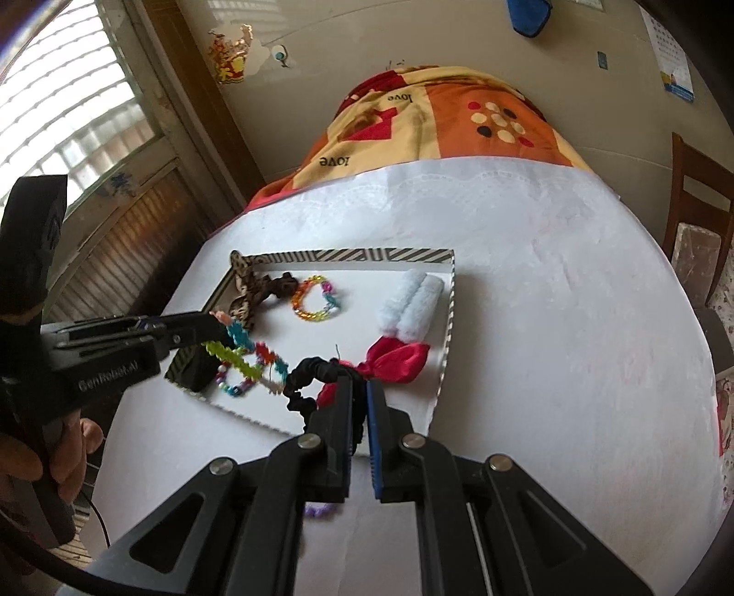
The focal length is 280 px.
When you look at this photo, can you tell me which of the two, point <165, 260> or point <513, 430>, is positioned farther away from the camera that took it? point <165, 260>
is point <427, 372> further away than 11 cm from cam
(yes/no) yes
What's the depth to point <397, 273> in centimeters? 34.3
